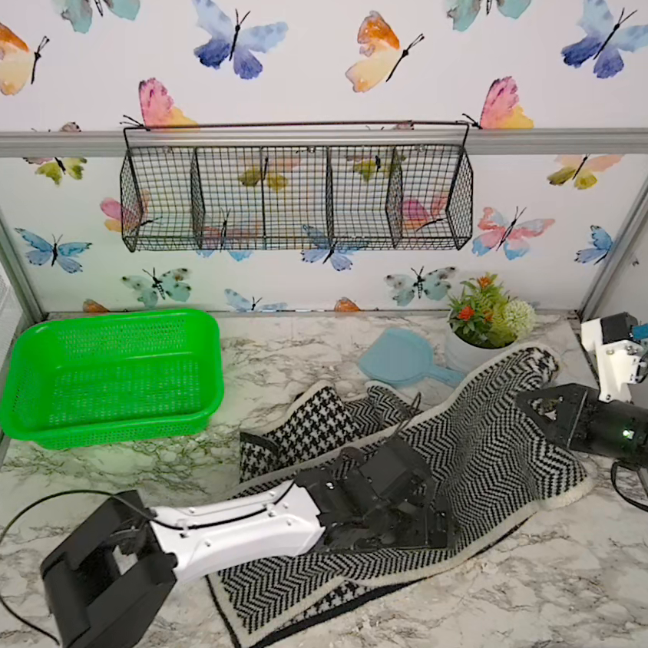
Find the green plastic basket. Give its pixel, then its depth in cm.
(77, 380), 112.3 cm
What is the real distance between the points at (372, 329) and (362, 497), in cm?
62.1
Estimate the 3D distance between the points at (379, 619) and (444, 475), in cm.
23.4
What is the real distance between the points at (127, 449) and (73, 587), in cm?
54.9
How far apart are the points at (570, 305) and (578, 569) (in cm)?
59.9
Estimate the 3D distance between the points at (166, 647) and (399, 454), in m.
0.458
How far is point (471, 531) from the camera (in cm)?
83.7
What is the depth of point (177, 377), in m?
1.126
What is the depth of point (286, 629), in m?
0.831
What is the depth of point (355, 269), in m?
1.204
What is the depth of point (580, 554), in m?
0.908
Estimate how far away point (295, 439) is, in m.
1.012
